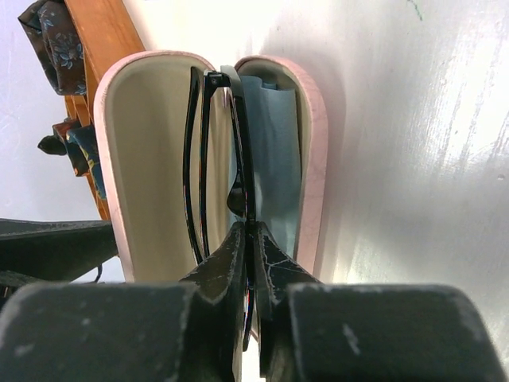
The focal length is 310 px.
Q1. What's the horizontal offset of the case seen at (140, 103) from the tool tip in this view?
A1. 0.044 m left

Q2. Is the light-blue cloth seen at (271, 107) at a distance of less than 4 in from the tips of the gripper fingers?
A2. yes

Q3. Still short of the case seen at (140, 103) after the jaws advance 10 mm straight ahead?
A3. yes

